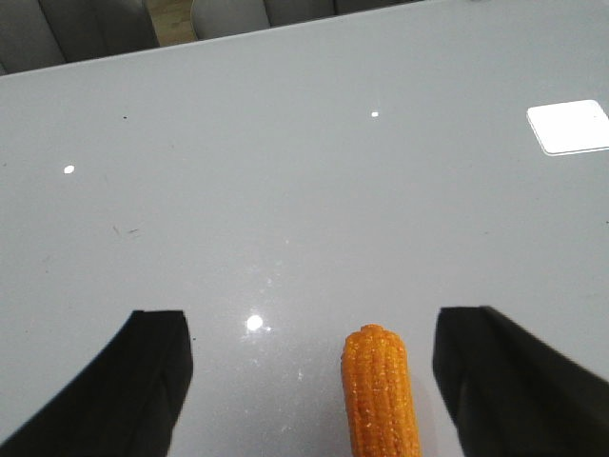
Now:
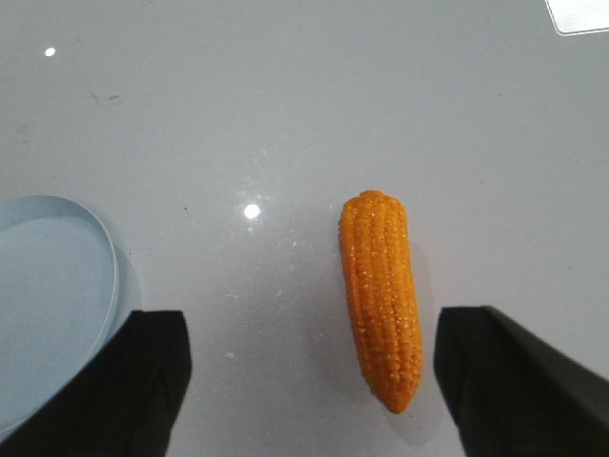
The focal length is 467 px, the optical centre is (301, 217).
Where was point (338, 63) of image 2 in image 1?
[338, 202]
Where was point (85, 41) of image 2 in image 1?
[111, 179]
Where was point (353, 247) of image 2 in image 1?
[355, 383]
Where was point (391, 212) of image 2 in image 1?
[391, 348]
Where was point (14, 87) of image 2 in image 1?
[42, 219]
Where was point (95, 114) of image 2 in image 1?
[115, 246]
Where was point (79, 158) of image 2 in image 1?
[96, 288]
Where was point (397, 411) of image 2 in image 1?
out of view
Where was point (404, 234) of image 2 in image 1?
[404, 371]
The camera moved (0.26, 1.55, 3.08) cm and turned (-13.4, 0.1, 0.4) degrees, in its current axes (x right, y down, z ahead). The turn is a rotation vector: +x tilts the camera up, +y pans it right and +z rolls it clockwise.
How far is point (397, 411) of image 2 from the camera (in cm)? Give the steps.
In image 1: out of view, so can't triangulate
Estimated depth ≈ 27.0 cm
